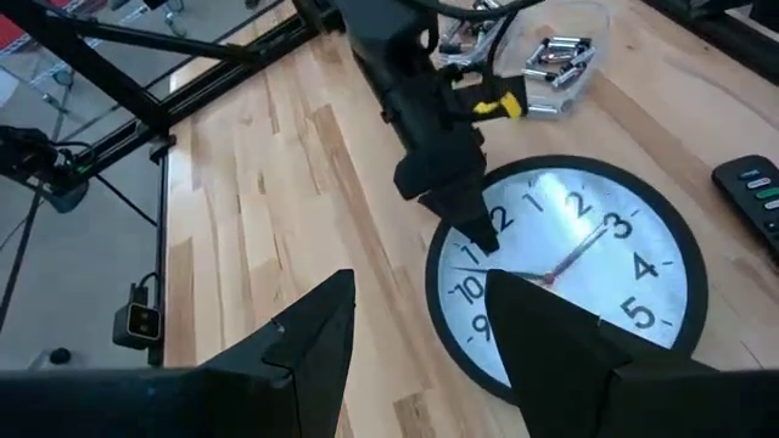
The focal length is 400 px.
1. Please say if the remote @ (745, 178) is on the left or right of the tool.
right
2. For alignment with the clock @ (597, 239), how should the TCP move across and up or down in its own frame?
15.1 centimetres to the right; 6.5 centimetres down
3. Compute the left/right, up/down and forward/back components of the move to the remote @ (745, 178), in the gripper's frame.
28.4 centimetres to the right; 2.6 centimetres down; 21.7 centimetres forward
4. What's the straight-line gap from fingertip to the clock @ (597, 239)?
24.6 centimetres
